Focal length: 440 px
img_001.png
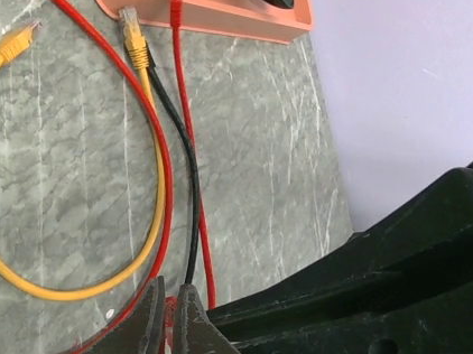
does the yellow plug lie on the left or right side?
left

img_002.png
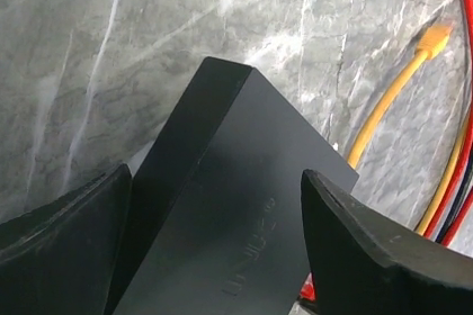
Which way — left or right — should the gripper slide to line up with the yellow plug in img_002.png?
right

